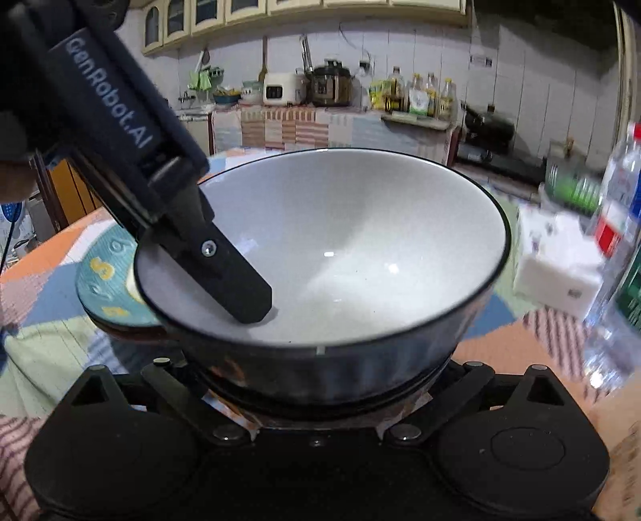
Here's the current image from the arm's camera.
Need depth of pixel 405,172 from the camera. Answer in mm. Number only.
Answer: 119
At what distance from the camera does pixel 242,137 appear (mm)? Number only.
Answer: 1543
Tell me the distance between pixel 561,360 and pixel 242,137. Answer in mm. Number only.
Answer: 1738
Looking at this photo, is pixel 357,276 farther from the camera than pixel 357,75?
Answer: no
